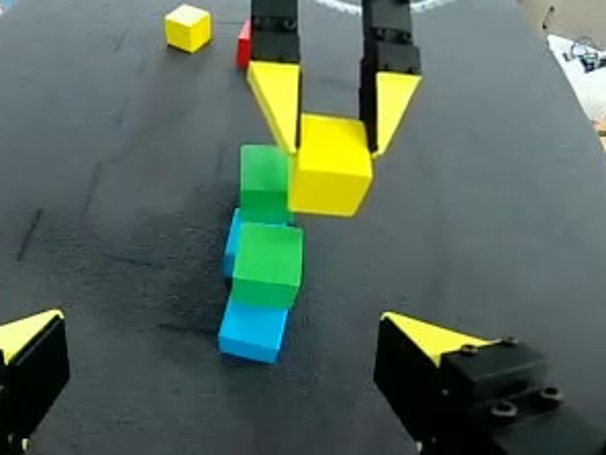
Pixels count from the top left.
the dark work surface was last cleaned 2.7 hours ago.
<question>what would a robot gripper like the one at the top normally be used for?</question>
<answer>grabbing and moving things</answer>
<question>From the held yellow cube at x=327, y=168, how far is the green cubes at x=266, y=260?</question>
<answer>About 5.3 cm apart.</answer>
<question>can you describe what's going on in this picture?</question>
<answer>robot grippers are over a dark surface with colored blocks on it, and one of them is holding a block in the air.</answer>
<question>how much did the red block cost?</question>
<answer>can't tell from the photo</answer>
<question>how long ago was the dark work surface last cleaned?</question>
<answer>2.7 hours ago</answer>
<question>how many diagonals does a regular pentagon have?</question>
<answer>a regular pentagon has five diagonals.</answer>
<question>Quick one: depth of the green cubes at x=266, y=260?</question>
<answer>Around 19.7 cm.</answer>
